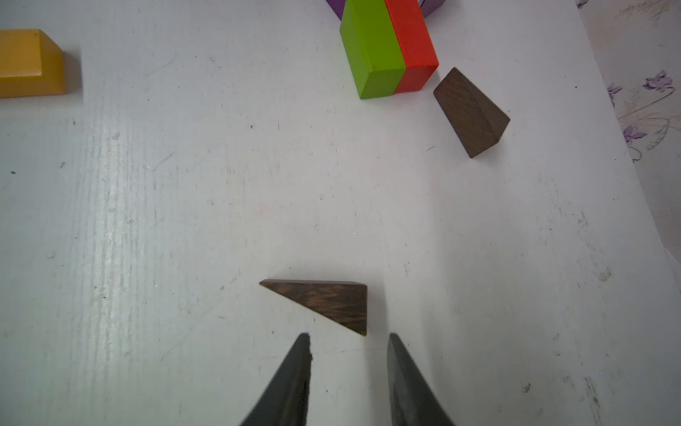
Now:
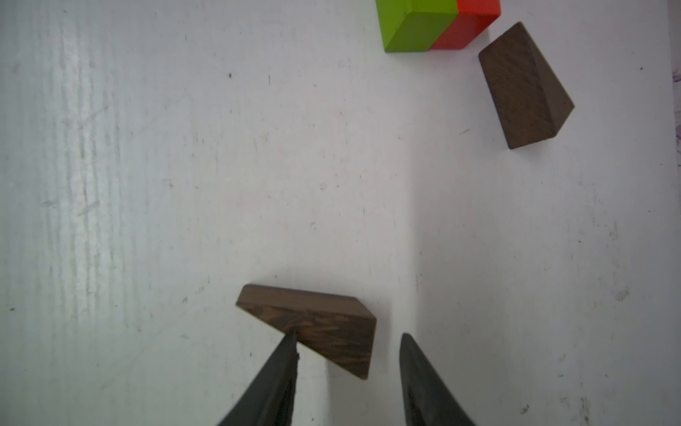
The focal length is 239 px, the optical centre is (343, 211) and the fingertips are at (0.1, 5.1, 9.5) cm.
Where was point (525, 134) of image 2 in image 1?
[478, 144]
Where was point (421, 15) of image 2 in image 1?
[380, 72]
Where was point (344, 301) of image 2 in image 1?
[344, 282]
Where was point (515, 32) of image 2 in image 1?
[453, 74]
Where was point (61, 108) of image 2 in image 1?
[142, 158]
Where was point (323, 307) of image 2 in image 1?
[325, 282]
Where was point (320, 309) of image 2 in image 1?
[322, 282]
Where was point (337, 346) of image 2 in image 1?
[338, 309]
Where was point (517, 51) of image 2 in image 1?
[458, 86]
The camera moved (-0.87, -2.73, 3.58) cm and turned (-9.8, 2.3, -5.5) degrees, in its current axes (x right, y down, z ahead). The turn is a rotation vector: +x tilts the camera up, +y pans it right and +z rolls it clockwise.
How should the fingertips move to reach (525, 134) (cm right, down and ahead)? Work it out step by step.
In image 1: (478, 144)
Lens distortion: small
With the camera's turn undone = (478, 144) rotated by (9.8, -2.3, 5.5) degrees = (481, 113)
Shift in x = 481 - 525 = -44 px
Pixels from centre = 481 - 343 = 138 px
Depth = (focal length × move right - pixels from centre × move ahead) / shift = (239 × (-0.87) - 138 × 3.58) / (-44) = (-207.93 - 494.04) / (-44) = -701.97 / (-44) = 16.0 cm
Right of the camera ≈ 12.2 cm
Down from the camera ≈ -4.8 cm
From the fingertips = (right, down, depth) - fingertips = (12.2, -4.8, 16.0) - (0.1, 5.1, 9.5) = (12.1, -9.9, 6.5) cm
Is that point where the fingertips would close? no
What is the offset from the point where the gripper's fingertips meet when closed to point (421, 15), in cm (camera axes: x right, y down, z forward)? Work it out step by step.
In image 1: (380, 72)
Lens distortion: small
With the camera's turn undone = (380, 72) rotated by (9.8, -2.3, 5.5) degrees = (391, 16)
Shift in x = 391 - 421 = -30 px
Pixels from centre = 391 - 343 = 48 px
Depth = (focal length × move right - pixels from centre × move ahead) / shift = (239 × (-0.87) - 48 × 3.58) / (-30) = (-207.93 - 171.84) / (-30) = -379.77 / (-30) = 12.7 cm
Right of the camera ≈ 4.1 cm
Down from the camera ≈ -9.7 cm
From the fingertips = (right, down, depth) - fingertips = (4.1, -9.7, 12.7) - (0.1, 5.1, 9.5) = (4.0, -14.8, 3.2) cm
Is that point where the fingertips would close? no
